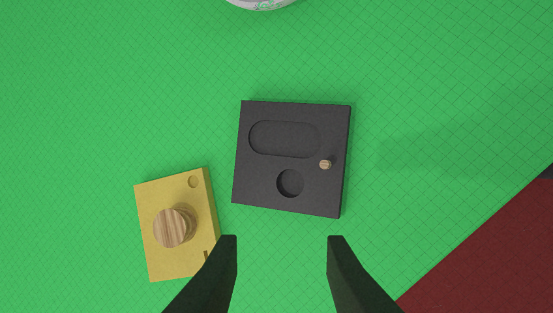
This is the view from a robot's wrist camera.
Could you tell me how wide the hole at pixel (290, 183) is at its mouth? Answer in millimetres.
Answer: around 26 mm
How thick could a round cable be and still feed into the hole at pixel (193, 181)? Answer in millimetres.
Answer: around 13 mm
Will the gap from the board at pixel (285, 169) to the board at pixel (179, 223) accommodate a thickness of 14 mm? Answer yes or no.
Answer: yes
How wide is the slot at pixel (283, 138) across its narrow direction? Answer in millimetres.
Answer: around 32 mm
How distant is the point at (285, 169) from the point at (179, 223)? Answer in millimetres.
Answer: around 113 mm
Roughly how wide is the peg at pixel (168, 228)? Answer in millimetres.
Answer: around 37 mm
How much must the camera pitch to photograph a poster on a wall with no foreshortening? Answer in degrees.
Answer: around 72 degrees
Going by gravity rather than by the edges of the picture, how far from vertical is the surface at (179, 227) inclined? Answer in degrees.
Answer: around 90 degrees
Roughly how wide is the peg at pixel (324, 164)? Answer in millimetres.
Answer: around 8 mm
